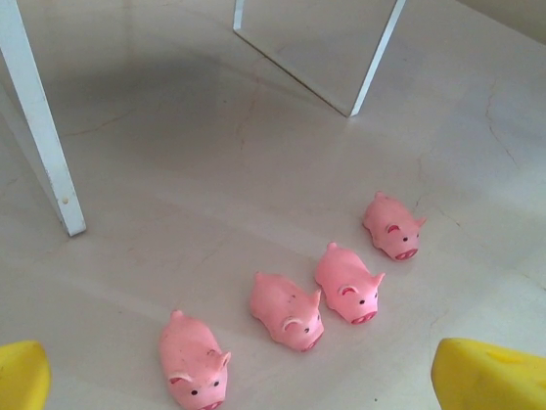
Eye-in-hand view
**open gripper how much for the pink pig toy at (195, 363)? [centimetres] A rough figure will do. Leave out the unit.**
3

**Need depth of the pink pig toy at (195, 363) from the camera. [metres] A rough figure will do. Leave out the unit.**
0.19

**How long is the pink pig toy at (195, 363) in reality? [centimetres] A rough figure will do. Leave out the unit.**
5

